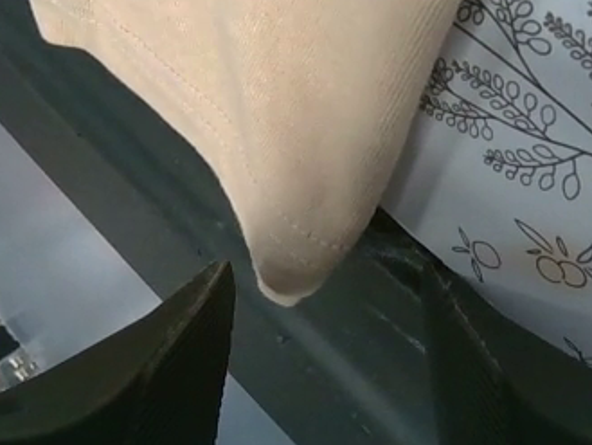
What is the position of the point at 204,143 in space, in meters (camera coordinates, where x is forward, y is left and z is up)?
(0.163, 0.021, 0.018)

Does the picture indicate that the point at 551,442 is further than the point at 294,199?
No

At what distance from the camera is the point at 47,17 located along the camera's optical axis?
0.595 ft

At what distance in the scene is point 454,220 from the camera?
12.6 centimetres

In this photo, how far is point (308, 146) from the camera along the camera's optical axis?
12.4 cm

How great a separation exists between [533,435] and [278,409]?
0.186 meters

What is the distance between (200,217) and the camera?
8.06 inches

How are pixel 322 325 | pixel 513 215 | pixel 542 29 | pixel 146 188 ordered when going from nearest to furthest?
pixel 542 29 < pixel 513 215 < pixel 322 325 < pixel 146 188

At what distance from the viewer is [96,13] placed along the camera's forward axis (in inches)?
6.60

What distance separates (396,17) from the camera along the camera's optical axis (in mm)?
96

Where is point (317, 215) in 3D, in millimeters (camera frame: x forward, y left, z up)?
(133, -4, 1)

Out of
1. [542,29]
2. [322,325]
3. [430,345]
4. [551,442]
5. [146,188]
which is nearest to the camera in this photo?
[551,442]

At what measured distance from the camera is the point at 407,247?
0.468 feet

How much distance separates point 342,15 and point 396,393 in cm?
10.7

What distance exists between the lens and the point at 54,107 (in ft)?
0.802

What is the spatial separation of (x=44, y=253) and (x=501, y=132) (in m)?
0.316

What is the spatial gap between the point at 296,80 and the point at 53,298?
0.345 metres

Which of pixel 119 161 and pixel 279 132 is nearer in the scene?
pixel 279 132

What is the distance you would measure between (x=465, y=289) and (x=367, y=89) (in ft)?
0.134

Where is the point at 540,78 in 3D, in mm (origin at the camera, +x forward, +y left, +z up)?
(96, -34, 20)

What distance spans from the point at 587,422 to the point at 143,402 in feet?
0.156

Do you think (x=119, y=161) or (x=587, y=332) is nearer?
(x=587, y=332)

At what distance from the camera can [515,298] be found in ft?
0.410
